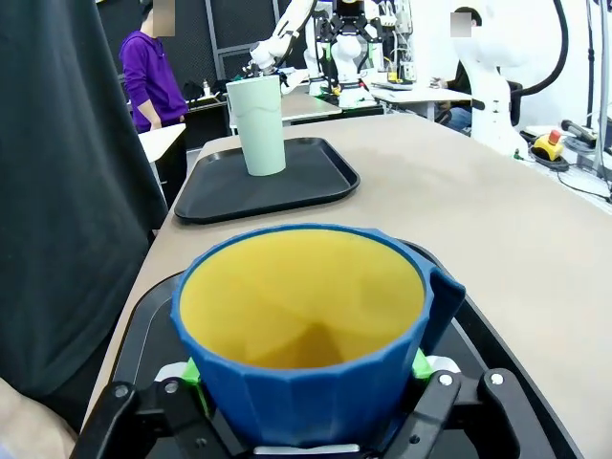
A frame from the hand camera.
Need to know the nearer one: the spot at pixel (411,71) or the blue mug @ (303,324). The blue mug @ (303,324).
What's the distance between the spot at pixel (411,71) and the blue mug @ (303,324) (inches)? 181.1 inches.
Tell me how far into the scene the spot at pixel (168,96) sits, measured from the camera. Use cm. 189.7 centimeters.
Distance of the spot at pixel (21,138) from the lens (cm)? 21.7 centimeters.
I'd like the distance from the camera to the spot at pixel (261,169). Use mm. 562 millimeters.
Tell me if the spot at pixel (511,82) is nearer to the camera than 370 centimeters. Yes.
